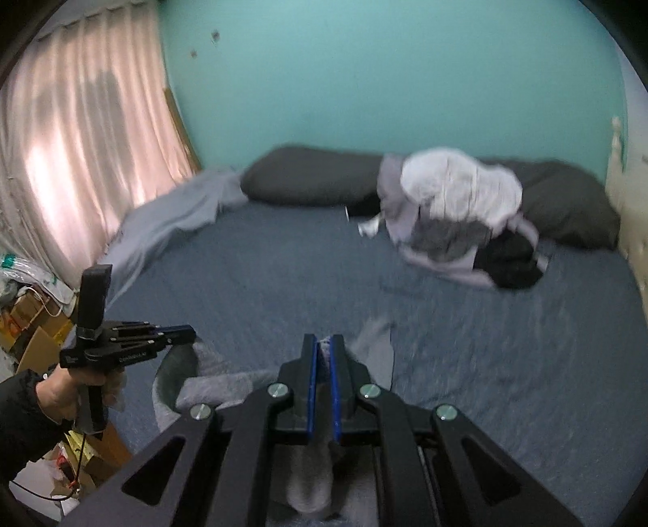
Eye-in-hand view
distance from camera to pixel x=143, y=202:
146.0 centimeters
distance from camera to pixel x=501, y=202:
63.9 centimeters
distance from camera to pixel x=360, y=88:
90.0 centimeters
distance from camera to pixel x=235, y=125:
134.2 centimeters
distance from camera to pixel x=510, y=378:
36.2 centimeters
